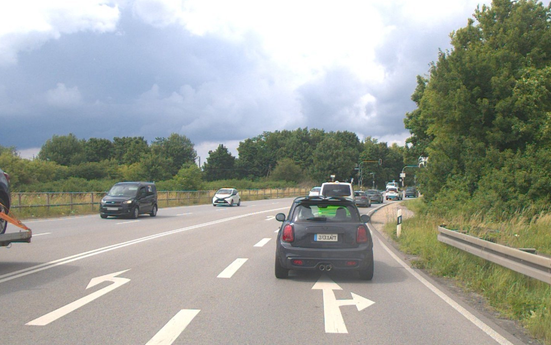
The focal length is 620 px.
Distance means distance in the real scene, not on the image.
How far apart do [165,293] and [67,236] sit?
1139 centimetres

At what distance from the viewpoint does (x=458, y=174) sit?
2738 cm

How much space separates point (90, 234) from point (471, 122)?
16552 mm

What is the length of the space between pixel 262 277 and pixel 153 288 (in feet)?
7.06

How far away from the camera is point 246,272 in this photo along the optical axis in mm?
11719

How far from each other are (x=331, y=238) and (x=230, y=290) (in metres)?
1.92

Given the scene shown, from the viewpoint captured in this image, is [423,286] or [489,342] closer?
[489,342]

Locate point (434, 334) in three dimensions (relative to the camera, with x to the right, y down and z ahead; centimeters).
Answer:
(178, 172, 683)

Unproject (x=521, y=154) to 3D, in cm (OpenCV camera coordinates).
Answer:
(995, -71, 2483)

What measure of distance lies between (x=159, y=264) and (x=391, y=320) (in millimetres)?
6431

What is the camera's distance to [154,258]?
13744mm

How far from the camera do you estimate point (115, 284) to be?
9923mm

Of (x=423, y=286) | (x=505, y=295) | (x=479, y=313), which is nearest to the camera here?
(x=479, y=313)

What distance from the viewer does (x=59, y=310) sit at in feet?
25.6

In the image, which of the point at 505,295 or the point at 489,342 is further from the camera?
the point at 505,295

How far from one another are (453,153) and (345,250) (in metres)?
19.5

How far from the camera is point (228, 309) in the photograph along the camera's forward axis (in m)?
7.98

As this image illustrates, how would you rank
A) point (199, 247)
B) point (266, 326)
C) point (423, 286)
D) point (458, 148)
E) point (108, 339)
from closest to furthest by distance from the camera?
point (108, 339)
point (266, 326)
point (423, 286)
point (199, 247)
point (458, 148)

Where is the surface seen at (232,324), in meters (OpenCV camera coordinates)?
(-0.49, 1.67, 7.11)

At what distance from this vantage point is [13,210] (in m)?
11.8

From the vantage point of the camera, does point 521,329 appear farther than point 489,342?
Yes

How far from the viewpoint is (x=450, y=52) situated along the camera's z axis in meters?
27.5

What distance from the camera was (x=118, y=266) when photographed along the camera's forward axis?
1225 cm
